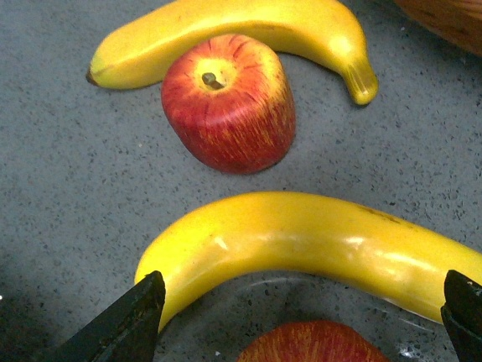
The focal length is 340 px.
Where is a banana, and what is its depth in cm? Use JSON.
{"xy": [349, 243], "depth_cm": 15.0}
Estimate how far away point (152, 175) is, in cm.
21.7
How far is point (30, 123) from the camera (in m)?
0.25
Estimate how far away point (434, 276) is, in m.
0.14
